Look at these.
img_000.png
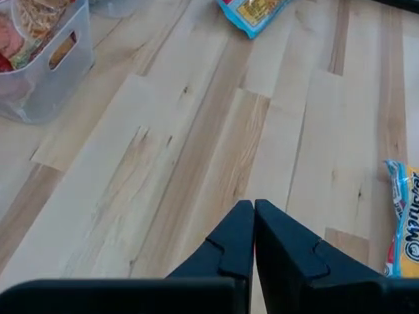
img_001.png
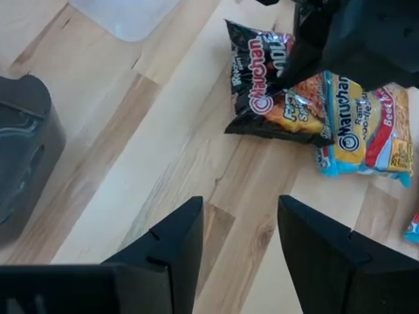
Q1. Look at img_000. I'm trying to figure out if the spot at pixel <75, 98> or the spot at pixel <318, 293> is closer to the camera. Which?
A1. The spot at pixel <318, 293>.

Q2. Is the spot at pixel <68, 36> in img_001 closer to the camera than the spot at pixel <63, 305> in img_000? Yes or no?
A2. No.

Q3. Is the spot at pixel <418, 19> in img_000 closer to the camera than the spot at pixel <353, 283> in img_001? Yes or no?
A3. No.

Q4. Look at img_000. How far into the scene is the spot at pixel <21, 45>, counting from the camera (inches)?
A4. 11.7 inches.

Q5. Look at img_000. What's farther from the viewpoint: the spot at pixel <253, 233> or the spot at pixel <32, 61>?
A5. The spot at pixel <32, 61>.

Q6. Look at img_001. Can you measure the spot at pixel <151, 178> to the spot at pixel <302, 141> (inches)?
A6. 6.6 inches.

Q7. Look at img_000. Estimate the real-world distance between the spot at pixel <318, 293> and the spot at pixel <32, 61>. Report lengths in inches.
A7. 12.7 inches.

